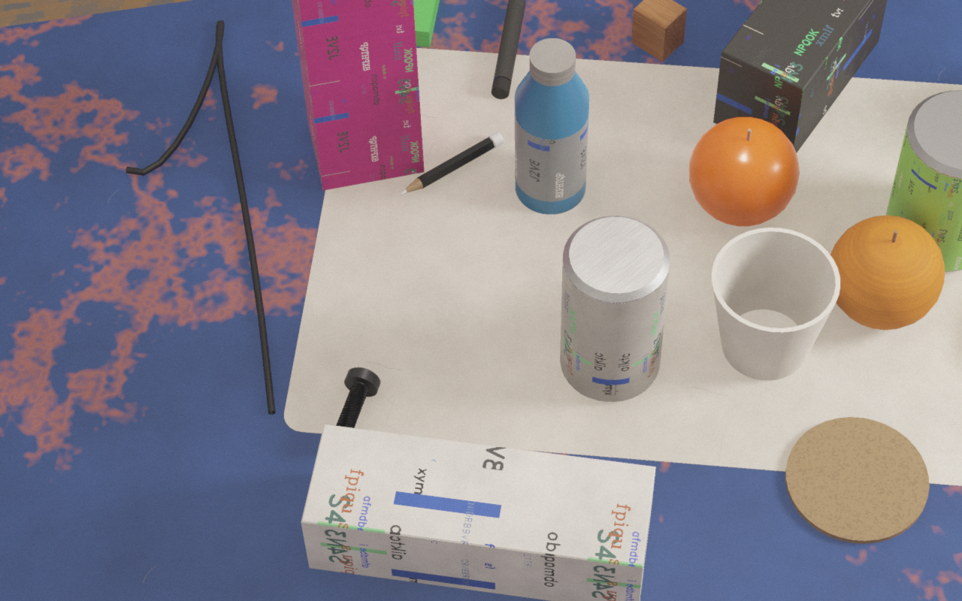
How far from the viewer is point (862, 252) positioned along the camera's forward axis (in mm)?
1347

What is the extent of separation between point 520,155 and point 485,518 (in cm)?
28.5

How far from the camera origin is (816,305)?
1358 mm

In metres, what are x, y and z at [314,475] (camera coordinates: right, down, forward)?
(-0.101, 0.106, 1.266)

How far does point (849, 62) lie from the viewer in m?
1.489

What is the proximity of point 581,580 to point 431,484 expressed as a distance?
107 millimetres

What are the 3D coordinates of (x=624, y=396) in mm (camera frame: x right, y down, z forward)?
(93, 62, 1354)

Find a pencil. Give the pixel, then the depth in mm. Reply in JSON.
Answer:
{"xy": [455, 162], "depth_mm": 1467}

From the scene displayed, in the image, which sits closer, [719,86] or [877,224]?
[877,224]

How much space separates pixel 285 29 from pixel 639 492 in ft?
1.633

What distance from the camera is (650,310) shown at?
1284 mm

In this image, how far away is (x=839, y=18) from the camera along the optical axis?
1.447m

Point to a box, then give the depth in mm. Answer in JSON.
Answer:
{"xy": [477, 516], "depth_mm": 1248}

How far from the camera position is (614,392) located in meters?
1.348

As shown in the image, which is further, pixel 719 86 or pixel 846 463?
pixel 719 86

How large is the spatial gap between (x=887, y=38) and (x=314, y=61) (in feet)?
1.473

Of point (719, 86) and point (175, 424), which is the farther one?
point (719, 86)

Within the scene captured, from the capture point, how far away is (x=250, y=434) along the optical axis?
1.354 metres

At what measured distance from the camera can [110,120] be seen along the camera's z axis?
4.943 feet
